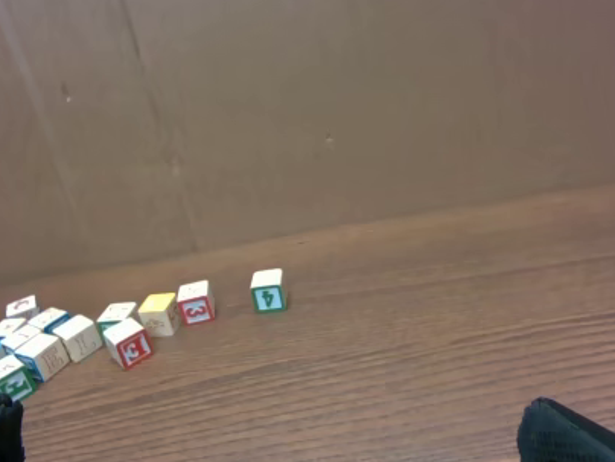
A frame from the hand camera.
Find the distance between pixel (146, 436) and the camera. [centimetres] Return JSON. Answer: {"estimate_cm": 35.5}
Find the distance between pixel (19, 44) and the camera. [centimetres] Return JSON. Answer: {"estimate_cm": 53.9}
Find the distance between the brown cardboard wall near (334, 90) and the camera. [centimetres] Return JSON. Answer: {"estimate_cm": 56.8}
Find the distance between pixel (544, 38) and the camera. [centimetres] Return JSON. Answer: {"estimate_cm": 55.1}
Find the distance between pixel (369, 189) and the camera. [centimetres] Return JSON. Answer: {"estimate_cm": 62.0}
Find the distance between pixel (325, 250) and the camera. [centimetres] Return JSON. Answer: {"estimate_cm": 58.2}
